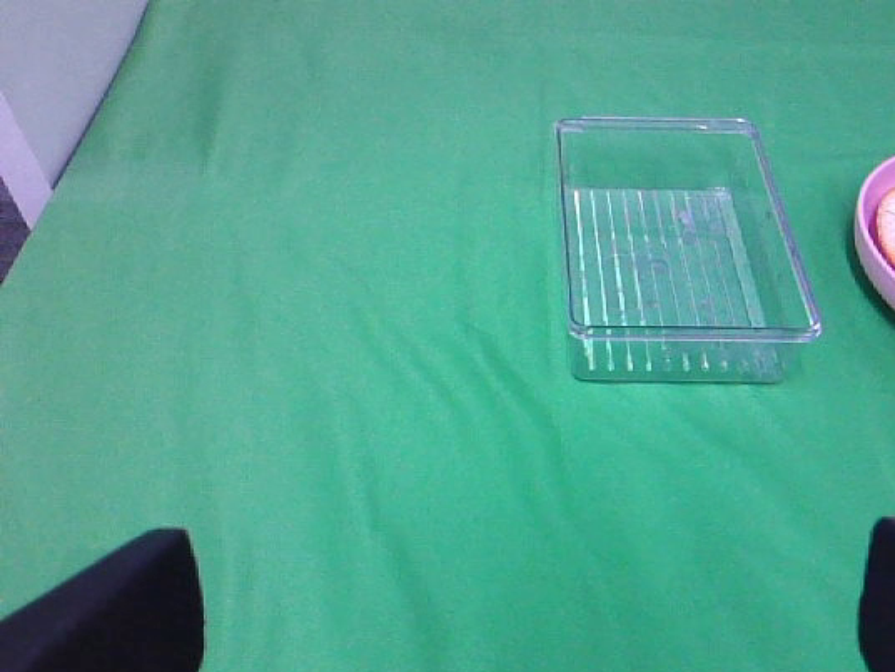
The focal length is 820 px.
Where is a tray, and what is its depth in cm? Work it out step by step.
Pixel: (675, 253)
Edges: (565, 249), (795, 249)
Size in the image = 795 - 565 = 230 px
Actual size: about 14.4 cm
Distance from the camera = focal length * actual size / size in the image = 820 * 14.4 / 230 = 51.3 cm
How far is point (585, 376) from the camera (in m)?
0.47
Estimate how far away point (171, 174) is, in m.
0.57
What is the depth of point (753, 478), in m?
0.43
